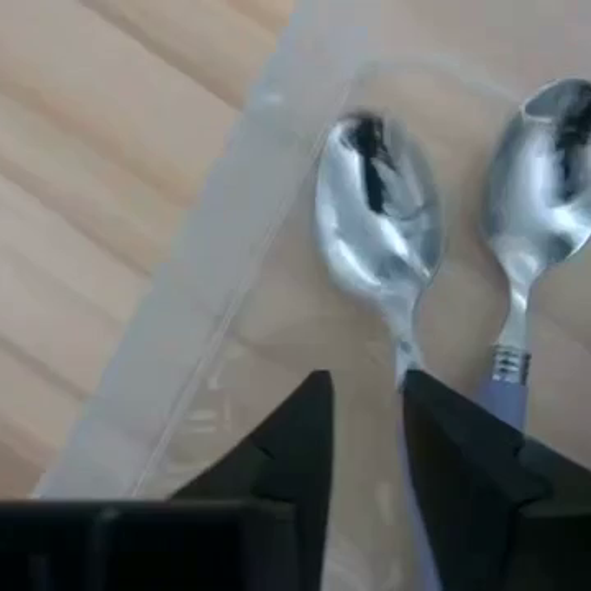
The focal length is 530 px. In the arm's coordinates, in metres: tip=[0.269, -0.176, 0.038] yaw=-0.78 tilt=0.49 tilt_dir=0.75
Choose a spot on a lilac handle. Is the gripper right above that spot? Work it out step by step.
Lilac handle: pixel (501, 394)
Going straight down, the gripper lands at: (358, 382)
Offset right in the image ≈ 0.037 m
Offset up in the image ≈ -0.003 m
Image right, in the arm's axes = (cos(yaw), sin(yaw)) = (cos(-0.78), sin(-0.78)) = (0.711, -0.703)
Image up, in the arm's axes = (-sin(yaw), cos(yaw)) = (0.703, 0.711)
Move = offset right × image right + offset up × image up = 0.037 × (0.711, -0.703) + (-0.003) × (0.703, 0.711) = (0.024, -0.028) m
New position = tip + move = (0.269, -0.176) + (0.024, -0.028) = (0.293, -0.204) m
Length of the move = √(0.024² + (-0.028)²) = 0.037 m
Lined up (within 0.02 m)? 0.037 ≥ 0.02, so no
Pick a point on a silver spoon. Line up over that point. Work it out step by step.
Silver spoon: pixel (378, 210)
Going straight down, the gripper lands at: (358, 382)
Offset right in the image ≈ 0.004 m
Offset up in the image ≈ 0.045 m
Image right, in the arm's axes = (cos(yaw), sin(yaw)) = (cos(-0.78), sin(-0.78)) = (0.711, -0.703)
Image up, in the arm's axes = (-sin(yaw), cos(yaw)) = (0.703, 0.711)
Move = offset right × image right + offset up × image up = 0.004 × (0.711, -0.703) + 0.045 × (0.703, 0.711) = (0.034, 0.029) m
New position = tip + move = (0.269, -0.176) + (0.034, 0.029) = (0.303, -0.147) m
Length of the move = √(0.034² + 0.029²) = 0.045 m
Lined up before moving (within 0.02 m)? 0.045 ≥ 0.02, so no
